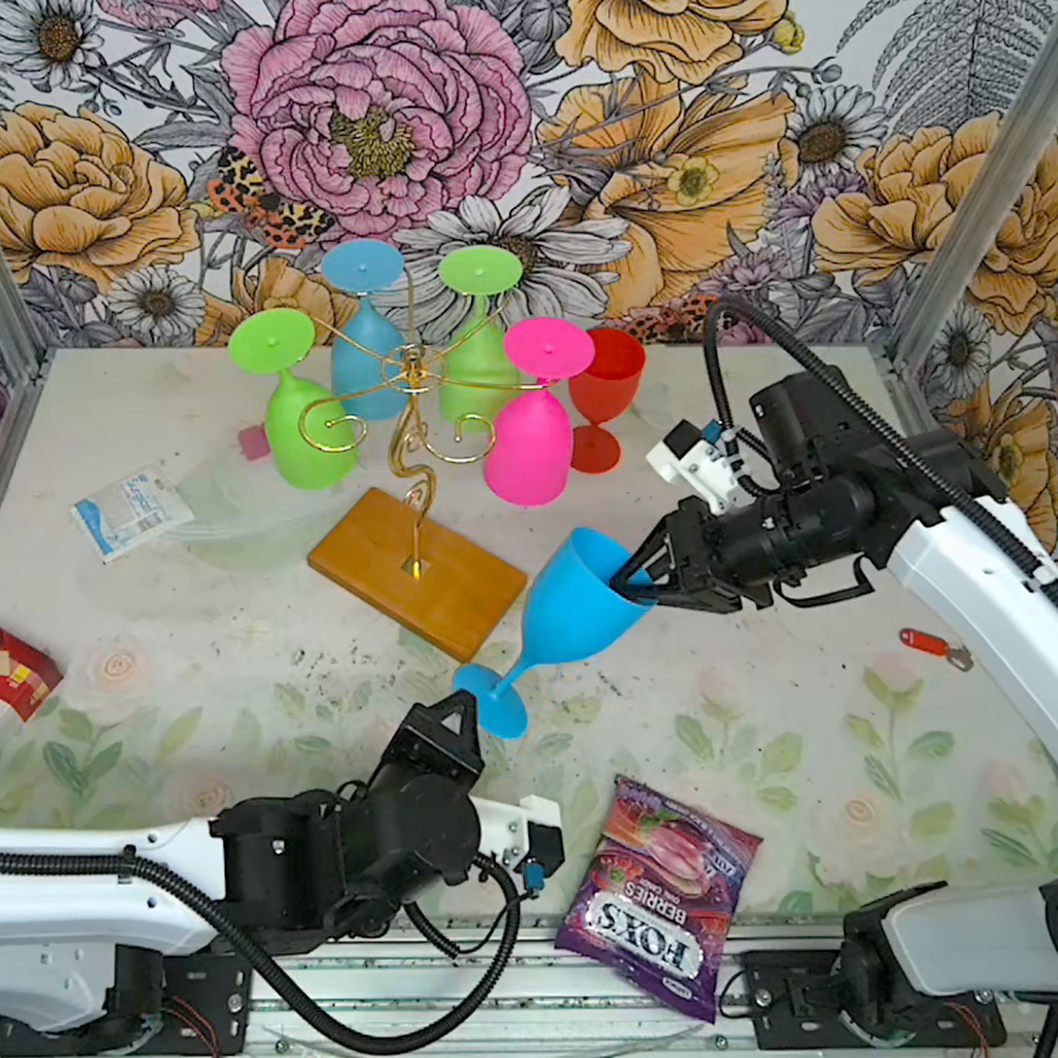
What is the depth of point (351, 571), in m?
1.006
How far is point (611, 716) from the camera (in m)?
0.924
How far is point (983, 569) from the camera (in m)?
0.502
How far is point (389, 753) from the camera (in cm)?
67.3
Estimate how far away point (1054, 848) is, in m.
0.843
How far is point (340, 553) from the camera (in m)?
1.028
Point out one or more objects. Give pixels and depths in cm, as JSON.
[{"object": "red wine glass", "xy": [607, 389], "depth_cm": 104.2}]
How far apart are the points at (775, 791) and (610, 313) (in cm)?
63.4
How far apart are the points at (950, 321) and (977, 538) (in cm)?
81.1
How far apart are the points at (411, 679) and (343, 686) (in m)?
0.069
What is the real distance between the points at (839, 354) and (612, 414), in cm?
41.4
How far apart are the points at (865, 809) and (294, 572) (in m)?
0.615
